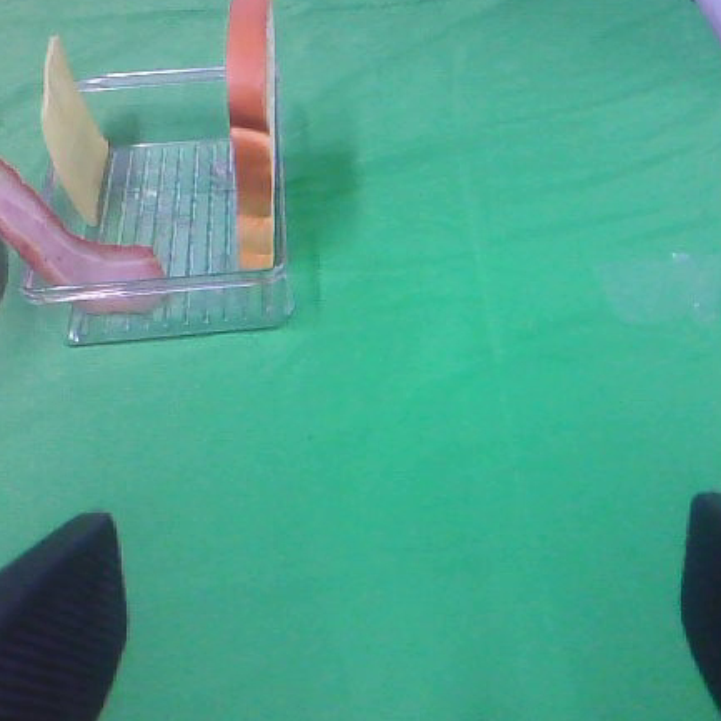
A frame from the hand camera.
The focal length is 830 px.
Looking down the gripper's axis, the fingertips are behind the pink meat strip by 31.5 centimetres.
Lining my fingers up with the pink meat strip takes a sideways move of 18.3 centimetres left.
